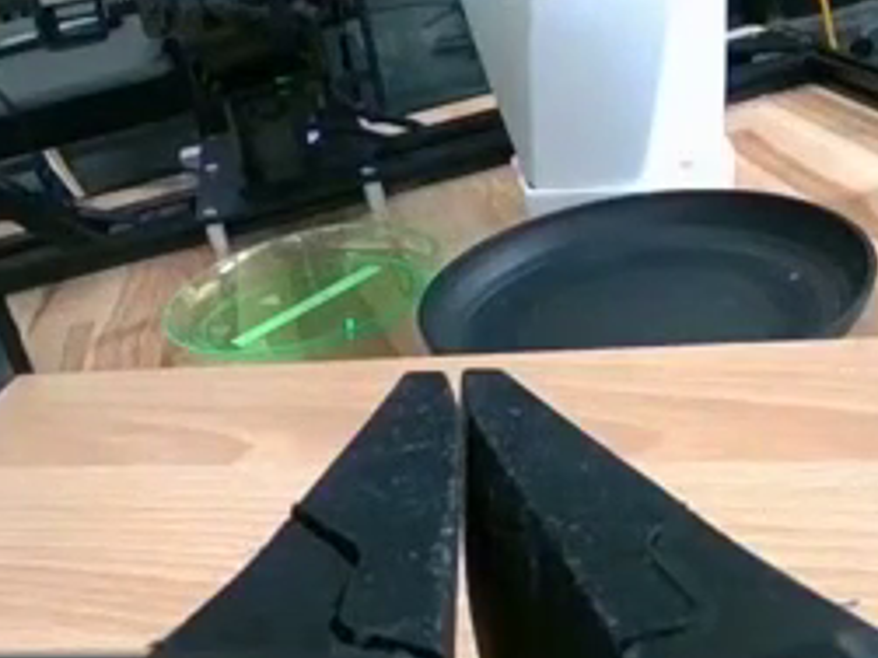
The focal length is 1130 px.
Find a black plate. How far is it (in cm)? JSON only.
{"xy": [690, 267], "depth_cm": 55.2}
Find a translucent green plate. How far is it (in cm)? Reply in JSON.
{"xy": [309, 295], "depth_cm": 63.2}
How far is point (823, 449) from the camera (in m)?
0.330
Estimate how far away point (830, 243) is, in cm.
51.2
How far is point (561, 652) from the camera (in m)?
0.069
